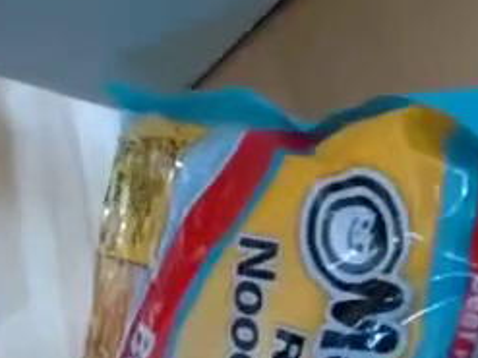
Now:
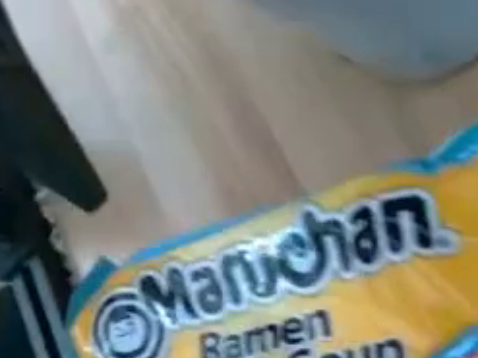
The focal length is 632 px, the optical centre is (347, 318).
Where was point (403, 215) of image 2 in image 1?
moved
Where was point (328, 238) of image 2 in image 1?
moved
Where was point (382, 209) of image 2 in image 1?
moved
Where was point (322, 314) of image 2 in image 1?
moved
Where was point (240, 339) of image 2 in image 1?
moved
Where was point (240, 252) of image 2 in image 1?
moved
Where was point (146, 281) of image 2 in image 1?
moved
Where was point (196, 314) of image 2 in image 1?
moved
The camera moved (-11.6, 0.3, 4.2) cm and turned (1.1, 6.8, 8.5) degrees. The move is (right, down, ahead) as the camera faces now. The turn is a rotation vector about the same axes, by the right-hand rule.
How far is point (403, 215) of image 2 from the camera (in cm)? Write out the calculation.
Same point in image 1: it moved, so can't triangulate
Depth ≈ 12.5 cm
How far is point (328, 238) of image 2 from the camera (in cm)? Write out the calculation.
Same point in image 1: it moved, so can't triangulate
Depth ≈ 13.2 cm
